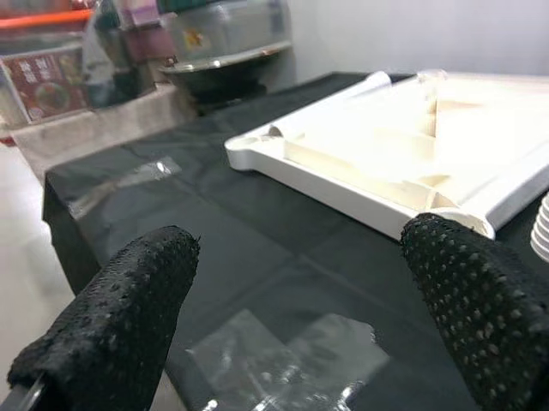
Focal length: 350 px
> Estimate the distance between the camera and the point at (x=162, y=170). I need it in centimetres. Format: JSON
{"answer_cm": 54.1}
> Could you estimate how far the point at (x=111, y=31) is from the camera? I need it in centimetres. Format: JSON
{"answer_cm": 109.8}
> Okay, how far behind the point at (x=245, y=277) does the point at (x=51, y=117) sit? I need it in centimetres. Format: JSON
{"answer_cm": 72.5}
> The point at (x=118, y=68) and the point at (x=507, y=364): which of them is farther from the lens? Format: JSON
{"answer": "point at (x=118, y=68)"}
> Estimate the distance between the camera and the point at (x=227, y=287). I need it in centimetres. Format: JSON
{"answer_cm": 29.7}
